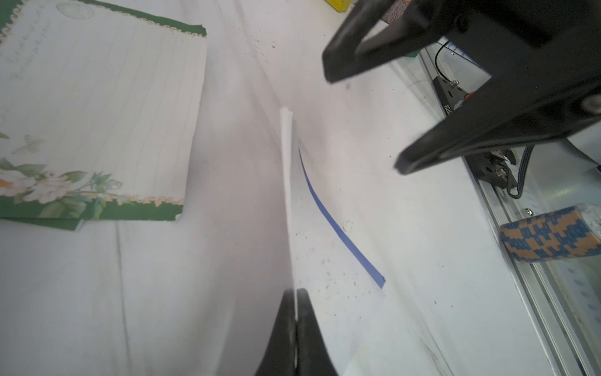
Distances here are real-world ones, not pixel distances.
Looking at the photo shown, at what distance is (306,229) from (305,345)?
77 millimetres

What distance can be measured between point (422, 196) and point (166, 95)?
9.14 inches

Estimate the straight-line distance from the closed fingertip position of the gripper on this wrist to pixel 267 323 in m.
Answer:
0.026

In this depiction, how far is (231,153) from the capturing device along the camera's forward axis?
14.9 centimetres

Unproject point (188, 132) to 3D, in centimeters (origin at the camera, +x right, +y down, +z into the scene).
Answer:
(-7.5, -3.2, 14.4)

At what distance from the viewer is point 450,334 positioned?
0.144 meters

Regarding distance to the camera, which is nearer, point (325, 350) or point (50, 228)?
point (325, 350)

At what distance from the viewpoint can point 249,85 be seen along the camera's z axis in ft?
0.623

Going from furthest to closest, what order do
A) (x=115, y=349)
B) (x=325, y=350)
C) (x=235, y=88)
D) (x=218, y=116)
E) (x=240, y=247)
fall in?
(x=235, y=88), (x=218, y=116), (x=240, y=247), (x=115, y=349), (x=325, y=350)

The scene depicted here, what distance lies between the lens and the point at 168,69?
16.2 cm

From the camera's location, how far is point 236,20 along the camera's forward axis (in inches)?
9.23

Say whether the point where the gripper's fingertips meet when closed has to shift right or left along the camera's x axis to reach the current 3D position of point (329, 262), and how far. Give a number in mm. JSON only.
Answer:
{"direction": "right", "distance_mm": 20}

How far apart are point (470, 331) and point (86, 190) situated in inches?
9.98

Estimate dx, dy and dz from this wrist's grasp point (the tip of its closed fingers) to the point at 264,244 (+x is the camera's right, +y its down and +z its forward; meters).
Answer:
(-0.020, -0.016, 0.031)

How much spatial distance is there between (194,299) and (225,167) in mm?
74

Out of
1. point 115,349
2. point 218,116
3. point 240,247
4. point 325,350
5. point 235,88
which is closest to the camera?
point 325,350

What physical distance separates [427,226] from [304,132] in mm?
134

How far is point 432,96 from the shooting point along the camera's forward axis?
337 millimetres

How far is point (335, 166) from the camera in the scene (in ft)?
0.594

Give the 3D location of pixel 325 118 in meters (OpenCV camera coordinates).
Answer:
(0.027, -0.059, 0.207)

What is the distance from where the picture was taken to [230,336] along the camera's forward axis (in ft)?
0.329

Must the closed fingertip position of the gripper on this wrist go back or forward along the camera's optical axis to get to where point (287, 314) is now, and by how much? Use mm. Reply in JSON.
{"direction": "back", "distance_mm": 18}

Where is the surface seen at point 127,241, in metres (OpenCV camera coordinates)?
(-0.083, 0.027, 0.103)

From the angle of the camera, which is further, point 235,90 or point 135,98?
point 235,90

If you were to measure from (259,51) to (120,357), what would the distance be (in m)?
0.240

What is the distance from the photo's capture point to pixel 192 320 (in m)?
0.098
